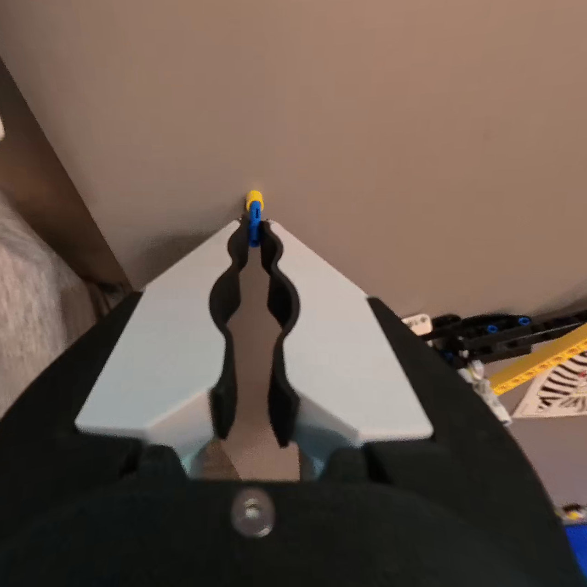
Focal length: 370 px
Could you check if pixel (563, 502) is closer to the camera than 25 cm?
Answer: no
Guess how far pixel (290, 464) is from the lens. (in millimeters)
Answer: 338 mm
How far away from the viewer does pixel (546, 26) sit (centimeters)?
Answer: 12.9 cm
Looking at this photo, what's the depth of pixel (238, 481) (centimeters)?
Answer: 5.6 cm
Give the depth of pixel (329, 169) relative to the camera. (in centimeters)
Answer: 15.6 cm
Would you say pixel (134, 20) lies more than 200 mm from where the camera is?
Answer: no
